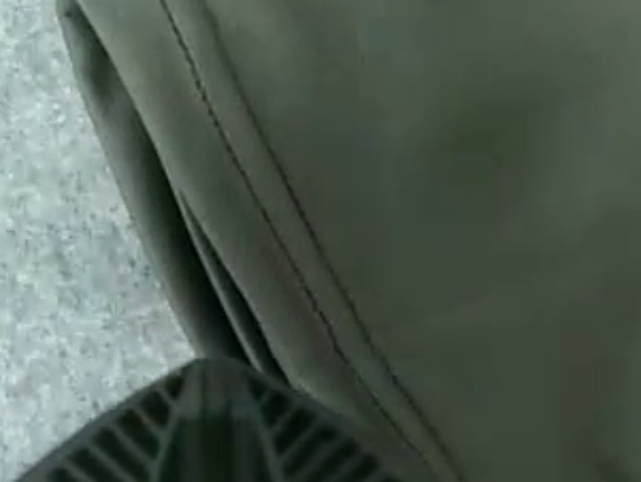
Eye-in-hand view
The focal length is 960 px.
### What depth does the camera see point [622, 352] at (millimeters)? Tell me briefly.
The depth of point [622, 352] is 170 mm.

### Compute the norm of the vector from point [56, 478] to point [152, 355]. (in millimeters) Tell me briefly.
As the crow flies, point [56, 478] to point [152, 355] is 101 mm.

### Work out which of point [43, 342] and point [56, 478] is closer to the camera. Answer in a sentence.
Comparing point [43, 342] and point [56, 478], the smaller distance from the camera belongs to point [56, 478].

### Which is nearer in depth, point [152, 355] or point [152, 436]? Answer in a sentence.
In this photo, of point [152, 355] and point [152, 436], the one closer to the camera is point [152, 436].

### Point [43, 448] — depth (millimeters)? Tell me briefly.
Point [43, 448] has a depth from the camera of 205 mm.

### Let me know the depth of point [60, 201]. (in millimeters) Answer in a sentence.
In this image, the depth of point [60, 201] is roughly 208 mm.

